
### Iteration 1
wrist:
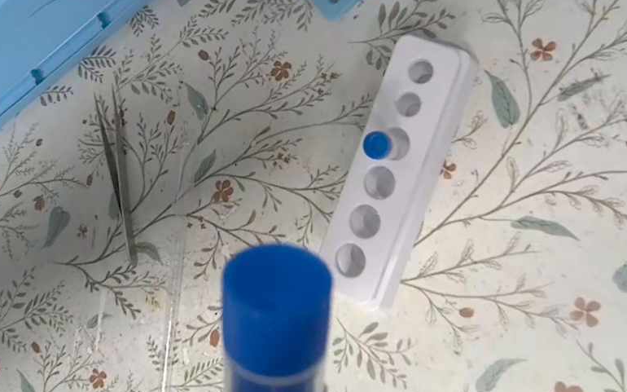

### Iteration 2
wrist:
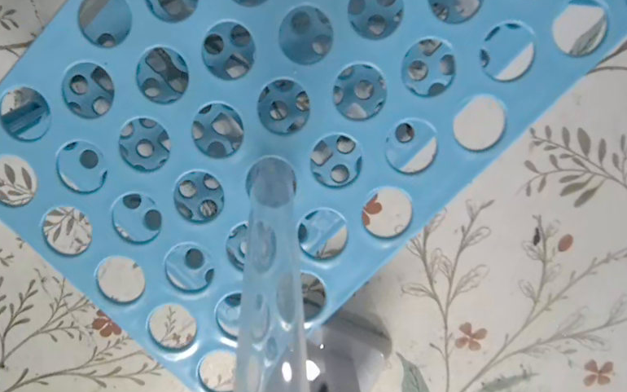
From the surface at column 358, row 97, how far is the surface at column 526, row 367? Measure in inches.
roughly 6.6 inches
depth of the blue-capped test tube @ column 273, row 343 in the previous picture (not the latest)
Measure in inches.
roughly 2.8 inches
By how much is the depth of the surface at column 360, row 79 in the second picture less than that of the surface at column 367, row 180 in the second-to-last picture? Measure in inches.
5.4 inches
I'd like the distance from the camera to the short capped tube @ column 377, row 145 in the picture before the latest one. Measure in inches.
roughly 10.6 inches
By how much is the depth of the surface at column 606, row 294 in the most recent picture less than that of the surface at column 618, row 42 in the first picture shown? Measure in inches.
2.1 inches
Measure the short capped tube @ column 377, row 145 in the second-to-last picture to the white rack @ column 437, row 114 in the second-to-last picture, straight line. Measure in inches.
roughly 2.0 inches
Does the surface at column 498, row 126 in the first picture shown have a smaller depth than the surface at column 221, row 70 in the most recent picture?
no
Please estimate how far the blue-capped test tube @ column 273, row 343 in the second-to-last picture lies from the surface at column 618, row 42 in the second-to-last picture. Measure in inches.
roughly 12.6 inches
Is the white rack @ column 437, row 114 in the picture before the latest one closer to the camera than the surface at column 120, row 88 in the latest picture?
no
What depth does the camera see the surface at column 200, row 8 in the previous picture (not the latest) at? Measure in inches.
roughly 15.7 inches
